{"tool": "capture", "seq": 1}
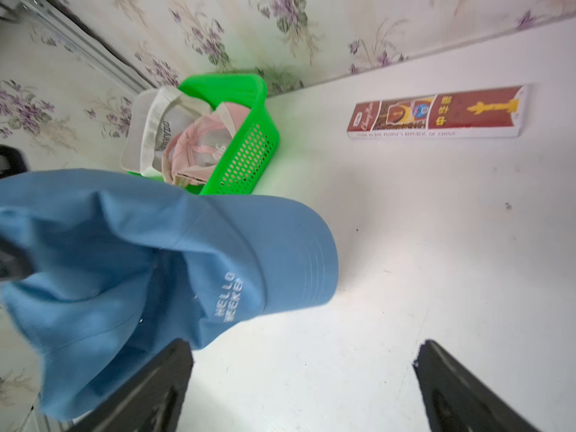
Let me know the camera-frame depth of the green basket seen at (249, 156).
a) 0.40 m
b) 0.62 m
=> a
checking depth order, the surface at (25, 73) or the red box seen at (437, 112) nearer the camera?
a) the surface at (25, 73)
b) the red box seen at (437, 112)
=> b
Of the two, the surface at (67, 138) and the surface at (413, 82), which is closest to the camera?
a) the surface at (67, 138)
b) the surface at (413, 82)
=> b
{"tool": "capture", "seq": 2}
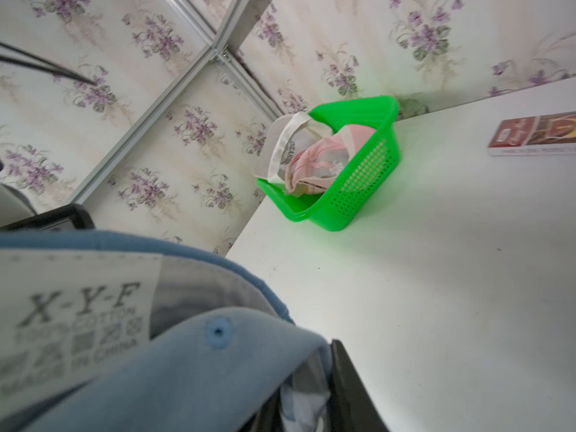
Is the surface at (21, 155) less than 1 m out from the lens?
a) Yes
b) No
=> a
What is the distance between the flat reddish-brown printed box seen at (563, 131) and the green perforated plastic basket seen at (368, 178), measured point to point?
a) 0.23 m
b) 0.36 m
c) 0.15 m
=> a
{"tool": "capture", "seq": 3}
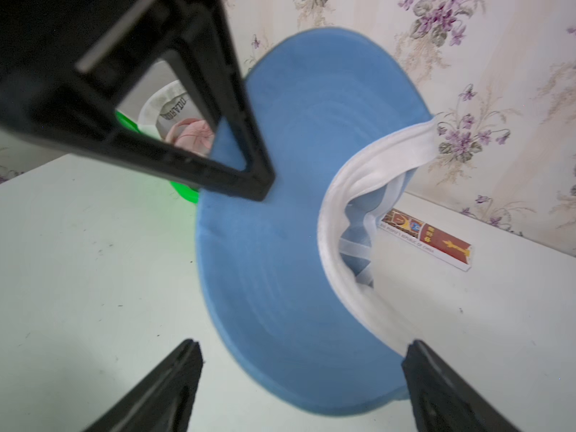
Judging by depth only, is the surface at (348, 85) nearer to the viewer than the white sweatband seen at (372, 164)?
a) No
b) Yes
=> b
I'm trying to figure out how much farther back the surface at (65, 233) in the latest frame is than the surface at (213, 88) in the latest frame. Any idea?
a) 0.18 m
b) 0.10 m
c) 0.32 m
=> c
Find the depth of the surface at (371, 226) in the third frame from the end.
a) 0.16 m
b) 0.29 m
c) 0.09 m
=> b
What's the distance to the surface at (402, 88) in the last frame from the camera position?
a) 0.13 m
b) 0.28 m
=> a
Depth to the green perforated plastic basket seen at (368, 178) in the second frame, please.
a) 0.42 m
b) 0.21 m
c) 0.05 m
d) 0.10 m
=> a
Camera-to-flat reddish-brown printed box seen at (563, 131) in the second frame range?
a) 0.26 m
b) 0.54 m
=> a
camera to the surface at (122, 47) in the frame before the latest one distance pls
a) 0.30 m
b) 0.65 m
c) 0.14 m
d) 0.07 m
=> b
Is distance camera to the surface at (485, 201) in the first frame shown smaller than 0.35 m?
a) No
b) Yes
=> b
